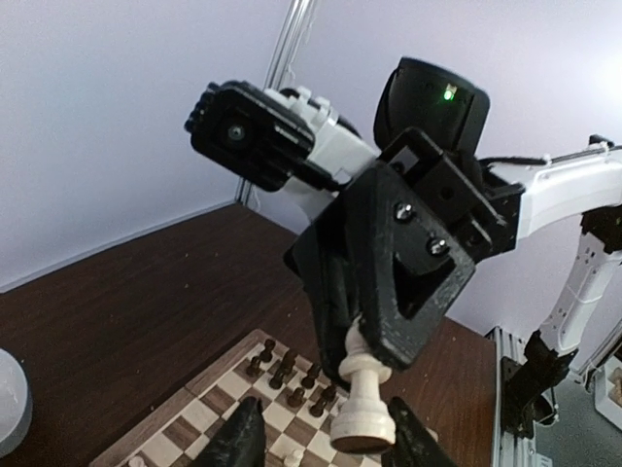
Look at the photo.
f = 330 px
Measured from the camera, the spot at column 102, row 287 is 0.420 m away.
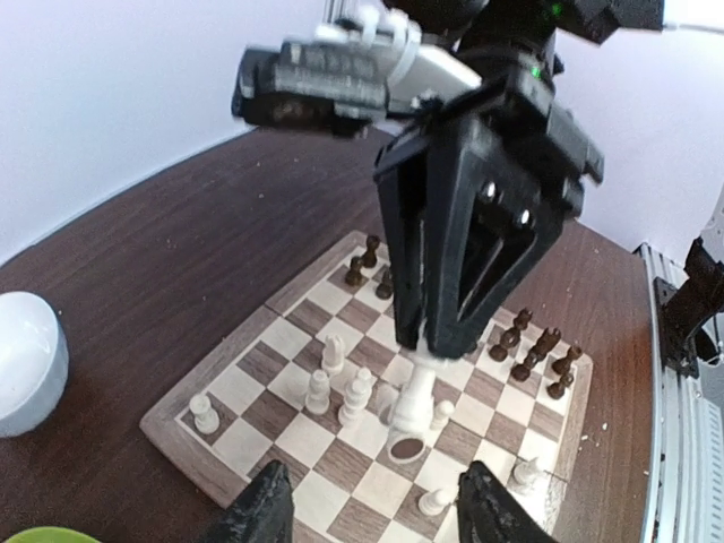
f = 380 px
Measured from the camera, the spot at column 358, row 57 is 0.117 m away.
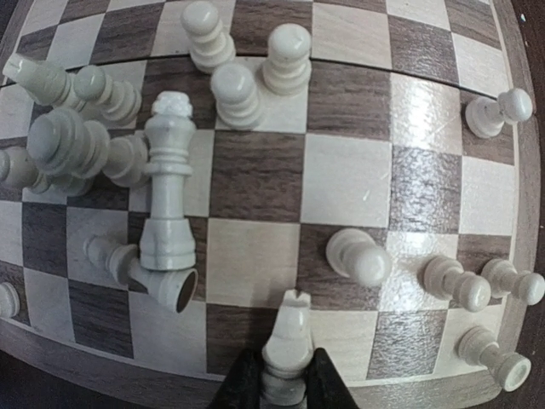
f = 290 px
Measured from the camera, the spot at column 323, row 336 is 0.095 m away.
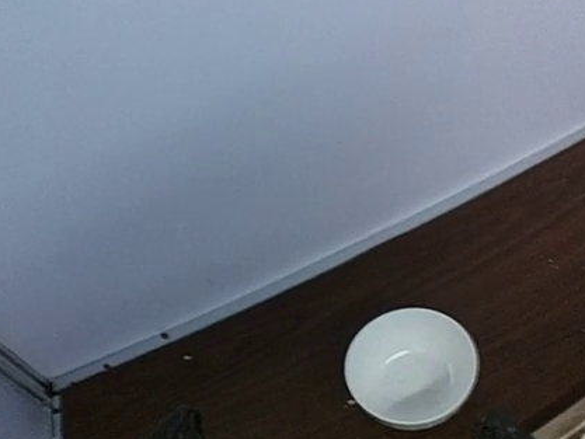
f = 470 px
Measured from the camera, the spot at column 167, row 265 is 0.551 m away.
